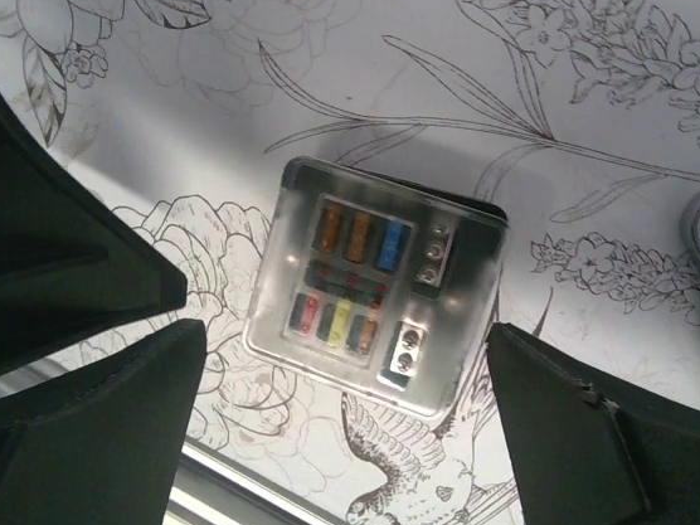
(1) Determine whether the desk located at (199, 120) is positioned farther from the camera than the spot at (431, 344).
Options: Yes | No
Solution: Yes
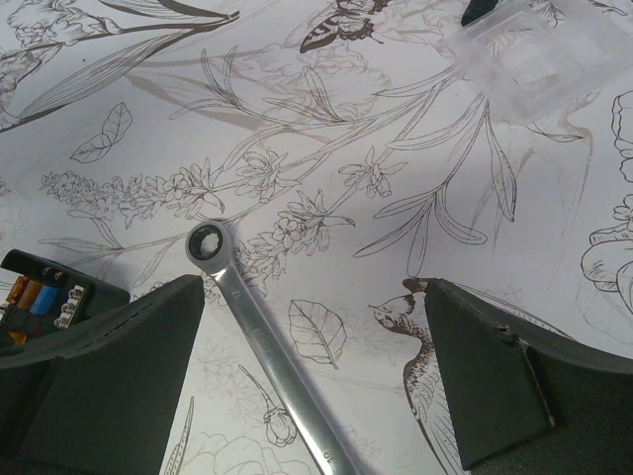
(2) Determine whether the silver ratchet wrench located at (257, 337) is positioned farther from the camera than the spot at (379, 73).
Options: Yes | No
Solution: No
